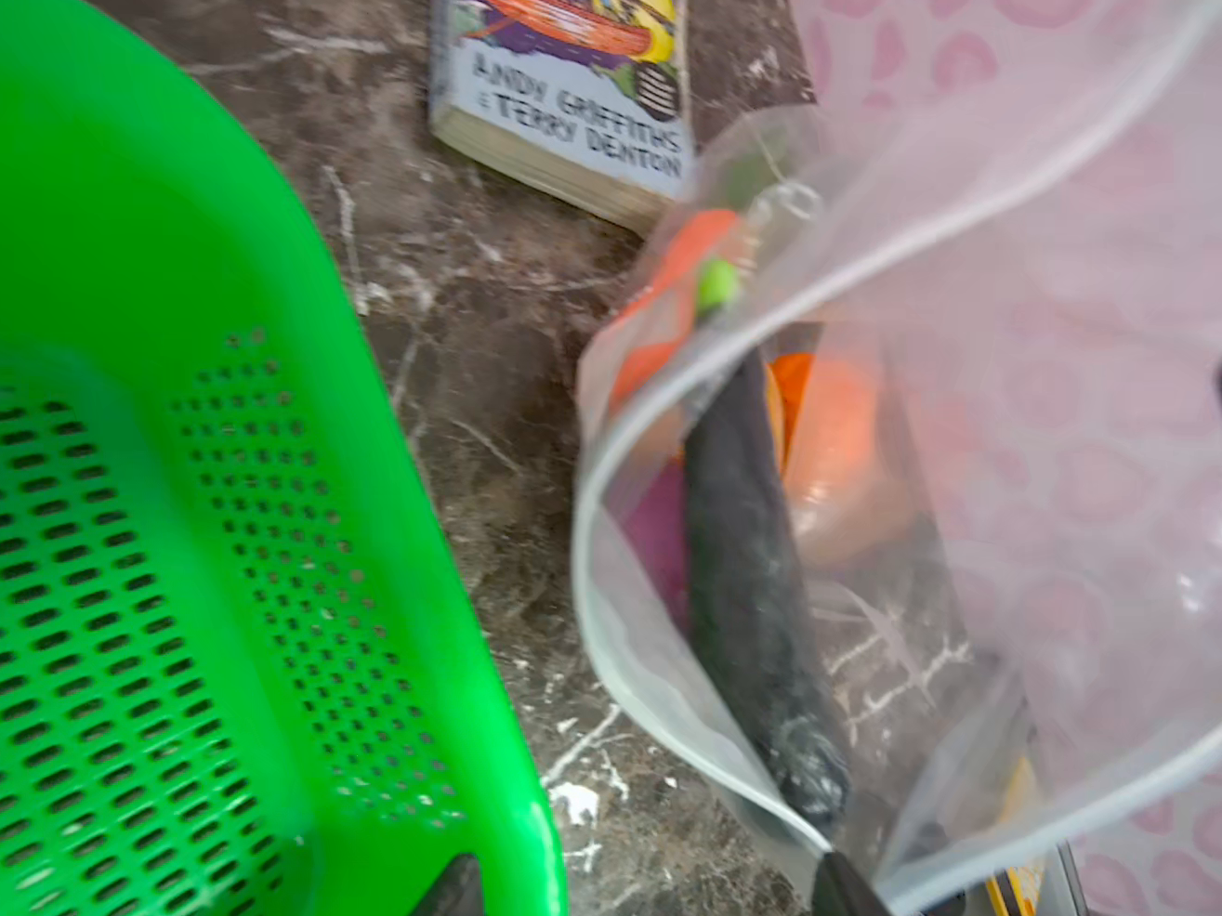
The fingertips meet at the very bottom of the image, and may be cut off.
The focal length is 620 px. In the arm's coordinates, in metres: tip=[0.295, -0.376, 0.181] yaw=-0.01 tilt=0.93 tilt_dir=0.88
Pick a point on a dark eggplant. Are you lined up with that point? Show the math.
Dark eggplant: at (741, 554)
Spot straight below the gripper: (365, 785)
Gap right in the image ≈ 0.071 m
Gap up in the image ≈ 0.062 m
Image right, in the arm's axes = (cos(yaw), sin(yaw)) = (cos(-0.01), sin(-0.01)) = (1.000, -0.010)
Image up, in the arm's axes = (-sin(yaw), cos(yaw)) = (0.010, 1.000)
Move = gap right * image right + gap up * image up = 0.071 * (1.000, -0.010) + 0.062 * (0.010, 1.000) = (0.072, 0.061) m
New position = tip + move = (0.295, -0.376) + (0.072, 0.061) = (0.367, -0.315) m
Distance to move = sqrt(0.072^2 + 0.061^2) = 0.094 m
Lined up (within 0.02 m)? 0.094 >= 0.02, so no
